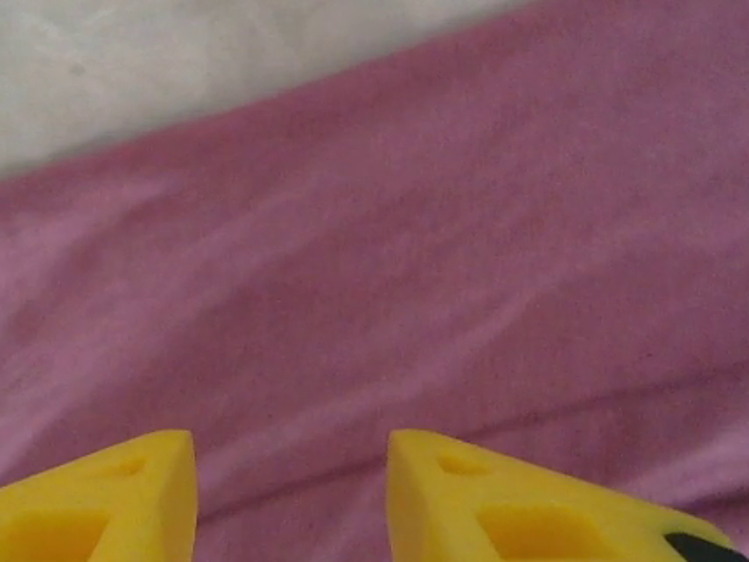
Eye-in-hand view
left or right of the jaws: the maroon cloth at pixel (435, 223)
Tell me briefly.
That's right.

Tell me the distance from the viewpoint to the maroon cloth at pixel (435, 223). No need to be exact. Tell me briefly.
That's 125 mm.

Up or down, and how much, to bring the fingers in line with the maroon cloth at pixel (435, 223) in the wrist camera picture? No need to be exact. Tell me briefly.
Looks like 15 mm up.

